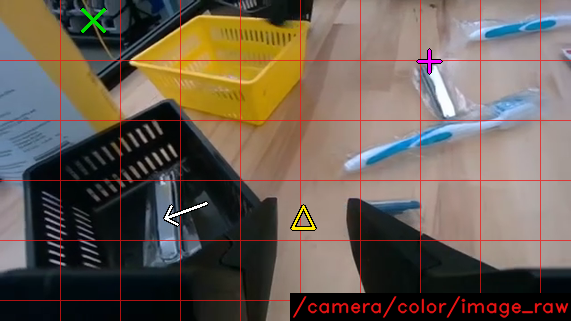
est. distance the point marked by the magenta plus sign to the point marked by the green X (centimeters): 299.5
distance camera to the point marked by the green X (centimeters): 242.5
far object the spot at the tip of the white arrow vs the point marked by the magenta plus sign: point marked by the magenta plus sign
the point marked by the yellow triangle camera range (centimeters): 20.2
